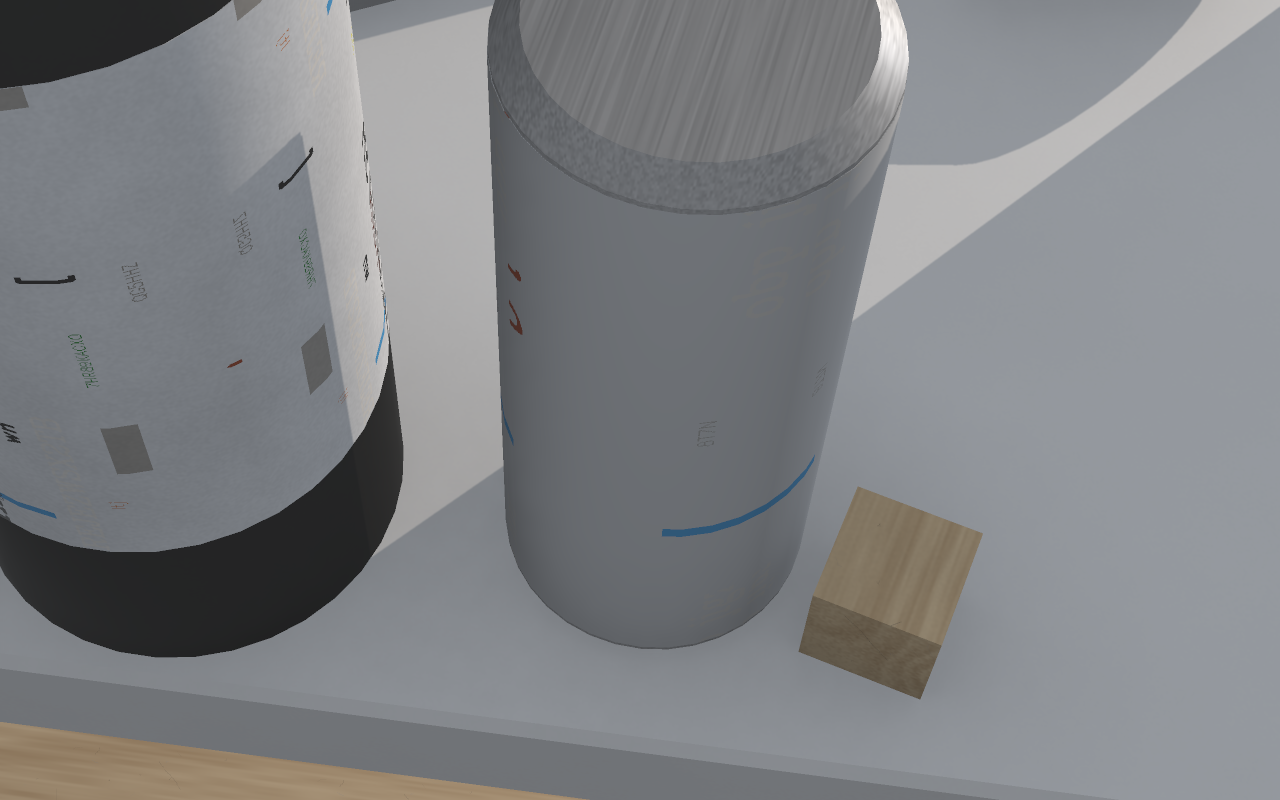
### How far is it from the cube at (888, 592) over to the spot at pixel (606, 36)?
124 millimetres

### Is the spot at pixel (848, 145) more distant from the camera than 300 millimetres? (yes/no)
No

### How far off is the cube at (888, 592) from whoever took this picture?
334 millimetres

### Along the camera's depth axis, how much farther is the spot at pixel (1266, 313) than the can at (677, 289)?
140 millimetres

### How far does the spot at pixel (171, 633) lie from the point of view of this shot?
339 millimetres

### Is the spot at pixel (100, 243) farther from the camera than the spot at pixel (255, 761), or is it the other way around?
The spot at pixel (255, 761)

